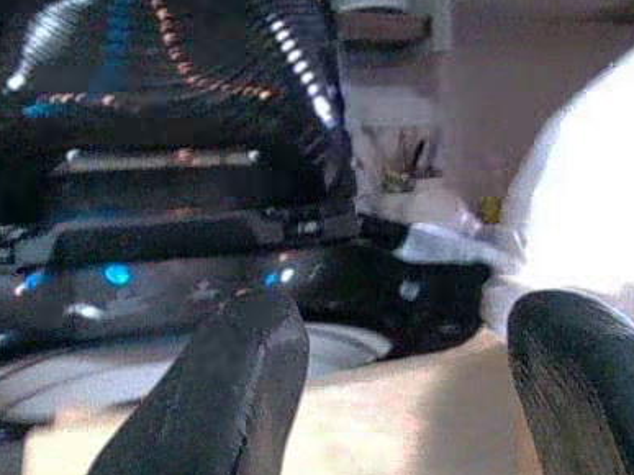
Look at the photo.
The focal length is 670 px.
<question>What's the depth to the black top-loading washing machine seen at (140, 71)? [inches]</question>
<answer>25.5 inches</answer>
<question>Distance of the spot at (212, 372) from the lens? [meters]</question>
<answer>0.074 meters</answer>
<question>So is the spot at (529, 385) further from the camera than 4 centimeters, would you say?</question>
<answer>yes</answer>
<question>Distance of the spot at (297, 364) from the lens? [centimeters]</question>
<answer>9.2 centimeters</answer>
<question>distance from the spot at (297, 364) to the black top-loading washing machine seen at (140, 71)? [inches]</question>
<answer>23.9 inches</answer>
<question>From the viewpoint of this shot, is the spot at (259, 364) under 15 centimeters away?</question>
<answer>yes</answer>
